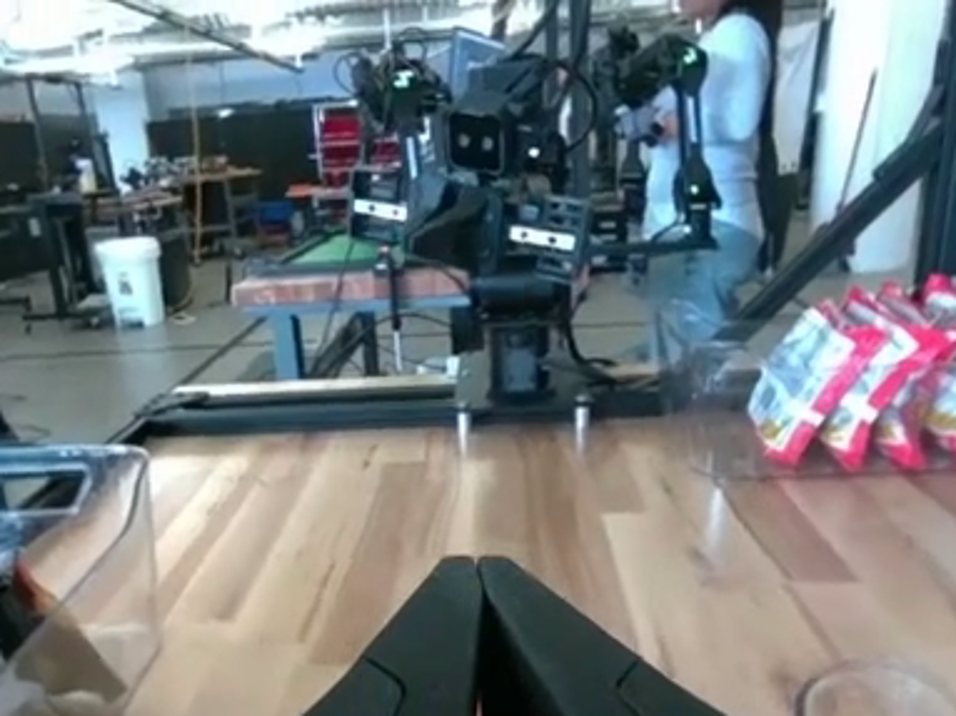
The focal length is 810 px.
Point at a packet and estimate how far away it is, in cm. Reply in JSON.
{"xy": [817, 360], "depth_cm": 58.0}
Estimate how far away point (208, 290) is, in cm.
561.4
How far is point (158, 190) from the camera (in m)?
5.387
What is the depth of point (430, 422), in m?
0.772
